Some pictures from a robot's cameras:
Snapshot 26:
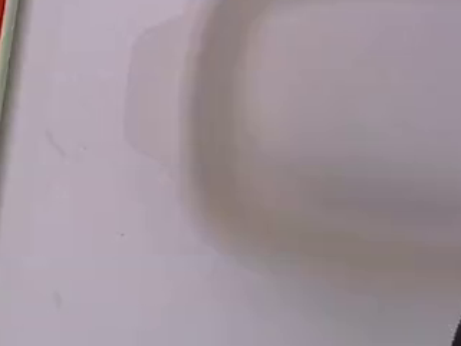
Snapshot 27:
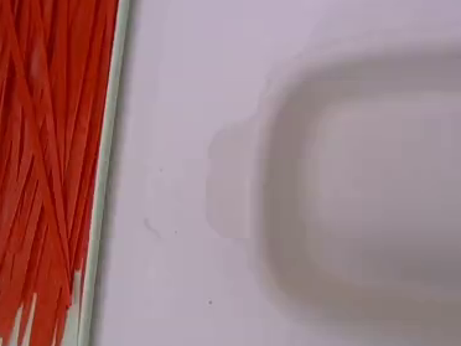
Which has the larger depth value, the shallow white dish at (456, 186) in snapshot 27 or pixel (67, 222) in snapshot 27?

pixel (67, 222) in snapshot 27

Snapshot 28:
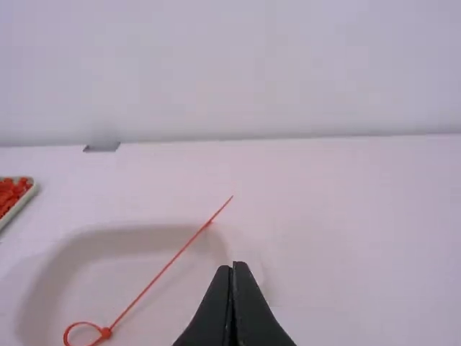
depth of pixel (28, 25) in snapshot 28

18.5 in

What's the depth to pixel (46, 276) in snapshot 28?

10.7 in

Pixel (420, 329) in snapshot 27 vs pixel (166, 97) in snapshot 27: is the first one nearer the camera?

yes

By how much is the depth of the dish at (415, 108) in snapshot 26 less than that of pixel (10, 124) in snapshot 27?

3.8 in

